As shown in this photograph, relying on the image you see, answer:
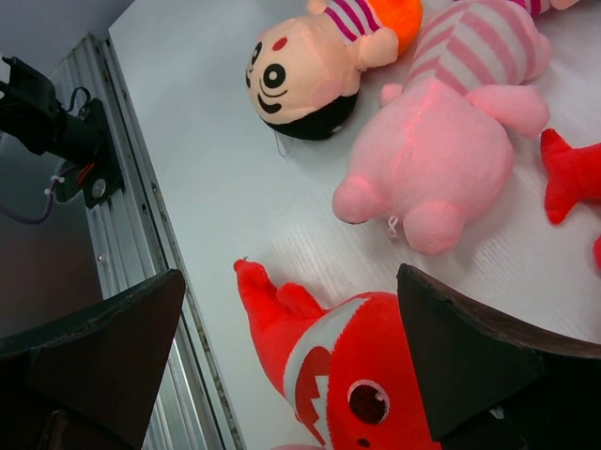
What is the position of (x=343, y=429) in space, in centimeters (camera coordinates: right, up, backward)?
(2.3, -11.3, -20.6)

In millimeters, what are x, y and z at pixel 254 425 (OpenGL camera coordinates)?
(-42, -175, -327)

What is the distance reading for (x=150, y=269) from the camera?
0.440 m

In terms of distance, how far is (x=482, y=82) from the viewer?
25.4cm

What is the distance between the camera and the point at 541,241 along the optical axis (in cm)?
26.3

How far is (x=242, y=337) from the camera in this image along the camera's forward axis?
35.7 cm

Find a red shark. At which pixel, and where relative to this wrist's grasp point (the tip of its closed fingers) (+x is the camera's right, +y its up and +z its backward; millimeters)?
(347,384), offset (30, -68, -56)

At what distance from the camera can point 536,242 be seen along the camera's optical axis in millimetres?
265

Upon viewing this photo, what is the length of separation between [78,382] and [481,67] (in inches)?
11.14

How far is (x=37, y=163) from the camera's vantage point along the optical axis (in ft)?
2.146

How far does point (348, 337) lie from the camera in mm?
214

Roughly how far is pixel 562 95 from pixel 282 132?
23.0cm

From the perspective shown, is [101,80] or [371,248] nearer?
[371,248]

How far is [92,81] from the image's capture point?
63.9 cm

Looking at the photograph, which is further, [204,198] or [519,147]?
[204,198]

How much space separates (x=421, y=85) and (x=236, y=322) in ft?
0.875

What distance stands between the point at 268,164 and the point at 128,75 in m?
0.356

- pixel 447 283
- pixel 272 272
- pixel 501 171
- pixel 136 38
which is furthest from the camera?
pixel 136 38
